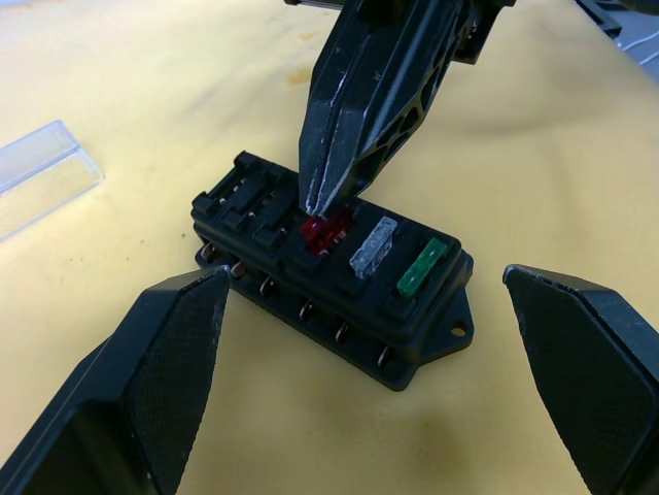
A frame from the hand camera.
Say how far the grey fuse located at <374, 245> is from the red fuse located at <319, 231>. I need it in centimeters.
roughly 1.8 cm
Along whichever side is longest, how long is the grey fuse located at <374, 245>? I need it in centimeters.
It's 2.0 cm long.
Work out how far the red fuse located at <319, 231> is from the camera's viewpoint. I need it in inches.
4.9 in from the camera.
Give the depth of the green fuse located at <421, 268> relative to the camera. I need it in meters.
I'd say 0.116 m.
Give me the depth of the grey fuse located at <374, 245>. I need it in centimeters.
11.9 cm from the camera.
